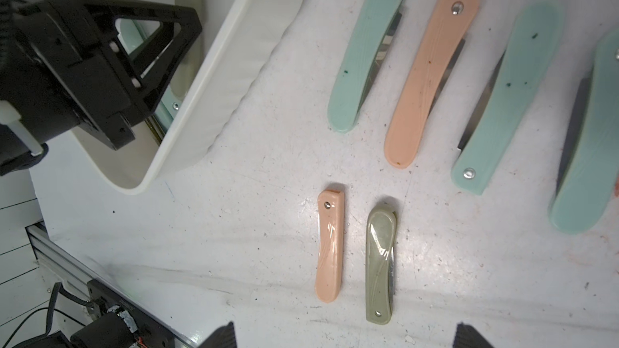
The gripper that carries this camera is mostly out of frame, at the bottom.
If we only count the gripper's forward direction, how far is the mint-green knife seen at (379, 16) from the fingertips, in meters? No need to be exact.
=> 0.12 m
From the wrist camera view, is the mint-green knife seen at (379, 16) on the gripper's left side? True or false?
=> False
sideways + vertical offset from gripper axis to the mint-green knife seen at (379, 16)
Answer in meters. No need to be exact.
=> Right by 0.02 m, up by 0.10 m
